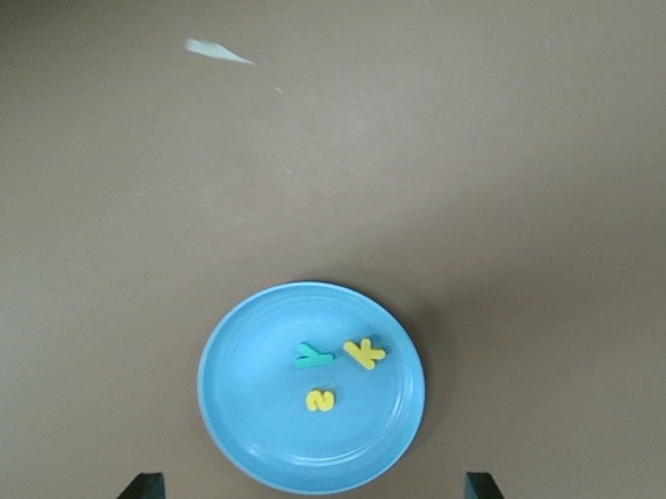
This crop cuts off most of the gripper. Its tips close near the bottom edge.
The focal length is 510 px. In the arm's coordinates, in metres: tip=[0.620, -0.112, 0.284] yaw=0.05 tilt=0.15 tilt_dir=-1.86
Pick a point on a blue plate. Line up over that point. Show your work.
Blue plate: at (253, 417)
Spot straight below the gripper: (351, 296)
Error right in the picture ~ -0.092 m
Error up in the picture ~ -0.116 m
Picture right, in the arm's axes = (cos(yaw), sin(yaw)) = (cos(0.05), sin(0.05)) = (0.999, 0.050)
Picture up, in the arm's axes = (-sin(yaw), cos(yaw)) = (-0.050, 0.999)
Move = error right * picture right + error up * picture up = -0.092 * (0.999, 0.050) + (-0.116) * (-0.050, 0.999) = (-0.086, -0.120) m
Goal = tip + move = (0.620, -0.112) + (-0.086, -0.120) = (0.534, -0.232) m
Length of the move = sqrt((-0.086)**2 + (-0.120)**2) = 0.148 m
Lined up to begin with (within 0.02 m)? 0.148 >= 0.02, so no
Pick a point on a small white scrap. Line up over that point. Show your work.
Small white scrap: at (220, 53)
Spot straight below the gripper: (351, 296)
Error right in the picture ~ -0.103 m
Error up in the picture ~ 0.198 m
Picture right, in the arm's axes = (cos(yaw), sin(yaw)) = (cos(0.05), sin(0.05)) = (0.999, 0.050)
Picture up, in the arm's axes = (-sin(yaw), cos(yaw)) = (-0.050, 0.999)
Move = error right * picture right + error up * picture up = -0.103 * (0.999, 0.050) + 0.198 * (-0.050, 0.999) = (-0.113, 0.193) m
Goal = tip + move = (0.620, -0.112) + (-0.113, 0.193) = (0.507, 0.081) m
Length of the move = sqrt((-0.113)**2 + 0.193**2) = 0.224 m
Lined up to begin with (within 0.02 m)? 0.224 >= 0.02, so no
